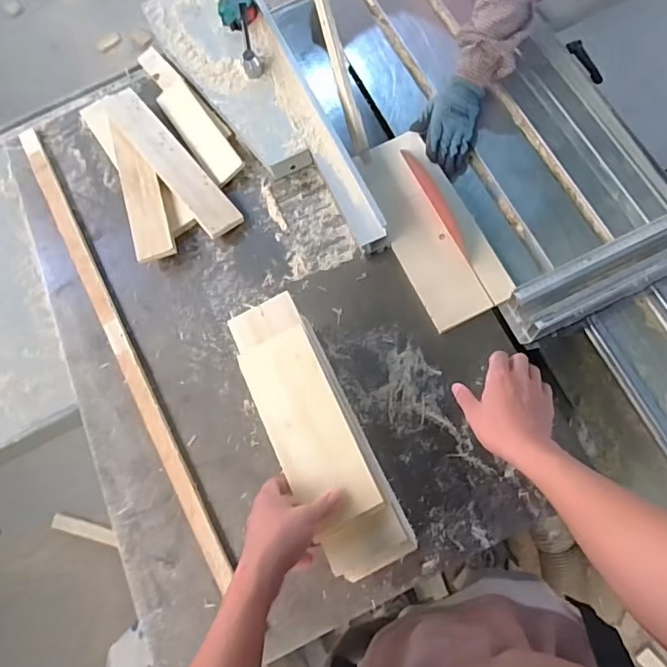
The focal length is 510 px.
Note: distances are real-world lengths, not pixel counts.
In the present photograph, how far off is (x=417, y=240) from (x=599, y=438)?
1.482ft

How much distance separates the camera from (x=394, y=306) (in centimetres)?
77.5

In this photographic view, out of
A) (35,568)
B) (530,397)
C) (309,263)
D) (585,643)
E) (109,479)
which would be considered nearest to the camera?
(585,643)

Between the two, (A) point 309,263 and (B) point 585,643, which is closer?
(B) point 585,643

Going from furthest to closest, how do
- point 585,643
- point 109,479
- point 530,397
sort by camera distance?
1. point 109,479
2. point 530,397
3. point 585,643

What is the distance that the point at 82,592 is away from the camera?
49.66 inches

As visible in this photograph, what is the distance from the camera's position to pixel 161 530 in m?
0.70

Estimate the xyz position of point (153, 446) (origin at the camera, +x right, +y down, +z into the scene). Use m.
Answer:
(-0.249, 0.156, 0.737)

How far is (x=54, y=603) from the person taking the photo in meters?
1.24

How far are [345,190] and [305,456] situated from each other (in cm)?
41.6

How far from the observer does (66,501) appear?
1.30 meters

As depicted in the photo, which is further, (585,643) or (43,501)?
(43,501)

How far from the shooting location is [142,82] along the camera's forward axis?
941 millimetres

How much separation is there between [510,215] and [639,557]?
542 millimetres

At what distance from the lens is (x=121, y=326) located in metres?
0.80

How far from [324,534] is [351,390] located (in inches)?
9.07

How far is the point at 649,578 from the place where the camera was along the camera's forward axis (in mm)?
389

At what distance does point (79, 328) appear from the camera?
0.81m

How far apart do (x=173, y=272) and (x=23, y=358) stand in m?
0.25

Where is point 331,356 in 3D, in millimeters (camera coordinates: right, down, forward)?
(0, 34, 769)

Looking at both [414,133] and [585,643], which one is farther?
[414,133]

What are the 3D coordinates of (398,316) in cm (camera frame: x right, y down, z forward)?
(10.2, -2.7, 76.9)

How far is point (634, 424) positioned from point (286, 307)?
2.010 ft
